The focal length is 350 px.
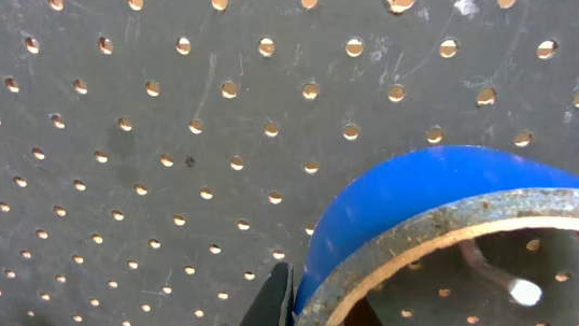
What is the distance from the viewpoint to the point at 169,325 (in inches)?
7.07

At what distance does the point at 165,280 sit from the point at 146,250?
0.059 ft

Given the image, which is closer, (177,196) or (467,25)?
(467,25)

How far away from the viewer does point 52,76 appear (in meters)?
0.130

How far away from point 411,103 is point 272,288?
71mm

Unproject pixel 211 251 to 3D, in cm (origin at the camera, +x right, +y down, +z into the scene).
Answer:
(-3.3, 3.8, 15.2)

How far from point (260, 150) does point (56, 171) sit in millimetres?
87

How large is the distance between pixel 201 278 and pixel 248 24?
11.1cm

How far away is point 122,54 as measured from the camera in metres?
0.122

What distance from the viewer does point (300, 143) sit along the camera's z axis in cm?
12.4

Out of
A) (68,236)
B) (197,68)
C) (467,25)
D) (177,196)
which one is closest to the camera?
(467,25)

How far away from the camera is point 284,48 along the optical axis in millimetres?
111

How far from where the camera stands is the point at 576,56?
0.318 feet

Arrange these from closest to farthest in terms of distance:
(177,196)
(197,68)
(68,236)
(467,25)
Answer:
(467,25), (197,68), (177,196), (68,236)

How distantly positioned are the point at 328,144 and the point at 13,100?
12.0 cm

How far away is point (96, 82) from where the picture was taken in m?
0.128

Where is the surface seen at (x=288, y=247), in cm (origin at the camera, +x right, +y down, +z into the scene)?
(0.0, 3.5, 14.4)

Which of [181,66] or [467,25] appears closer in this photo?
[467,25]

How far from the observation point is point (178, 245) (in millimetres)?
153

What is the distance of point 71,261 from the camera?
0.171 metres

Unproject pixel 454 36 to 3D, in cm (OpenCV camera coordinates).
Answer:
(4.9, -3.7, 10.0)

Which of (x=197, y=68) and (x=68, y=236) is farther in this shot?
(x=68, y=236)

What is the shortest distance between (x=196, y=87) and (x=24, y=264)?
0.134 meters
